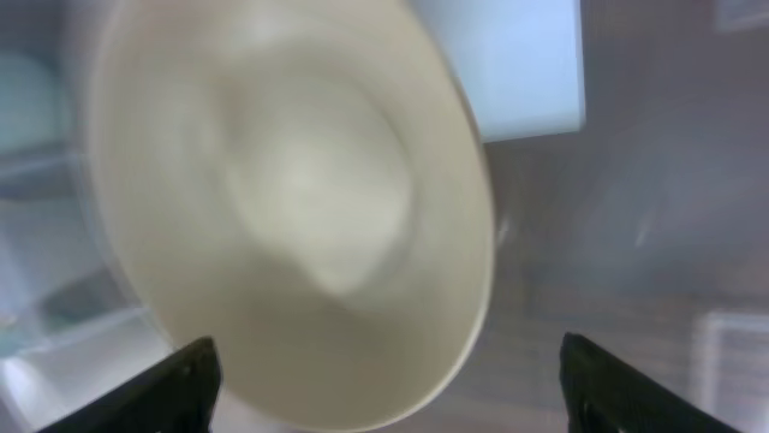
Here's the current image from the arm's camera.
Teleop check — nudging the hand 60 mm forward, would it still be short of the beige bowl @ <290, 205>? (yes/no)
yes
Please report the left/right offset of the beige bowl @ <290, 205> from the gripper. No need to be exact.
Estimate: 2 in to the left.
